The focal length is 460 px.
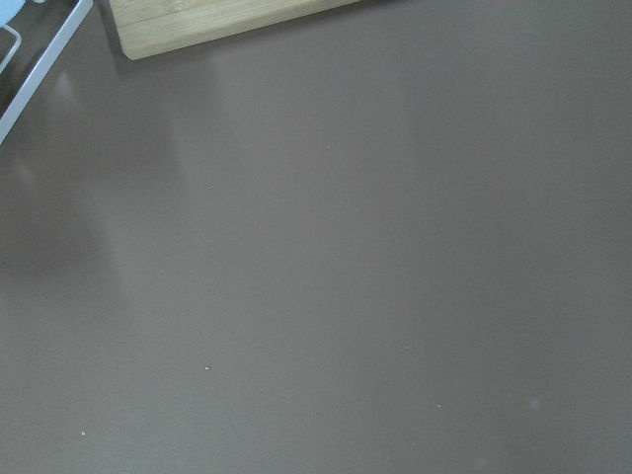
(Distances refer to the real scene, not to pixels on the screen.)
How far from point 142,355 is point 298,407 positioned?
13.1cm

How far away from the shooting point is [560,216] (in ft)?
1.228

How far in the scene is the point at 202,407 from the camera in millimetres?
366

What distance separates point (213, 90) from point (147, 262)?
0.146 m

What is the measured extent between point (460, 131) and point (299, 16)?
15.8cm

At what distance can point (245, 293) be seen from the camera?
0.367 m

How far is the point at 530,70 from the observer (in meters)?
0.373

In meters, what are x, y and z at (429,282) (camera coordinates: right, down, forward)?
(0.091, 0.035, 0.371)

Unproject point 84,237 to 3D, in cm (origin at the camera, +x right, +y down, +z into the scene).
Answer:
(-18.3, -0.2, 36.3)

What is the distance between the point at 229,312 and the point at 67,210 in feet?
0.495

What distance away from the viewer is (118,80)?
0.364 m

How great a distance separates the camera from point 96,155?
1.191 ft

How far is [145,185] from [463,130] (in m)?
0.258

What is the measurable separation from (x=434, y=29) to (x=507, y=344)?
0.262 meters

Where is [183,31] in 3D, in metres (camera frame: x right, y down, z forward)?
(-0.101, -0.159, 0.349)

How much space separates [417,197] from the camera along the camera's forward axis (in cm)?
37.1

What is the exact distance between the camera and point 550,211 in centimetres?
37.4

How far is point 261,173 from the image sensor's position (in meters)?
0.367
